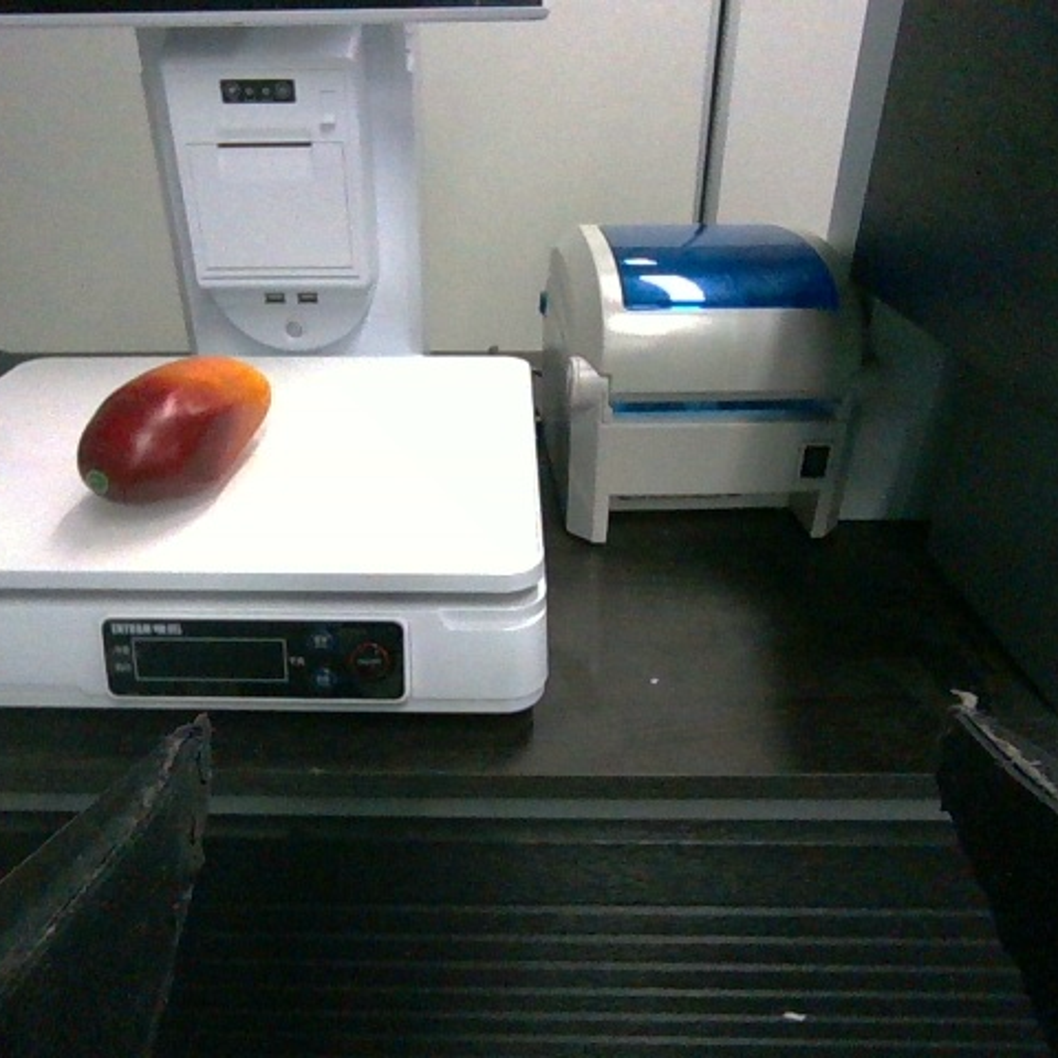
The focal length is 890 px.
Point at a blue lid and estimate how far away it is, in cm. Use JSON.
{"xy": [653, 265], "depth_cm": 51.2}
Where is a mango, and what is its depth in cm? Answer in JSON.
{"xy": [168, 435], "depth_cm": 39.4}
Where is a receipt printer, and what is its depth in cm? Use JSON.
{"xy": [702, 342], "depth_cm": 49.8}
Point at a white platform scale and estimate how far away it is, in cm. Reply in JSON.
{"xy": [400, 607], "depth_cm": 37.6}
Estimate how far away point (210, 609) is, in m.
0.376
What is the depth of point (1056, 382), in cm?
33.4
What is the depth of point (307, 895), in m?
0.423
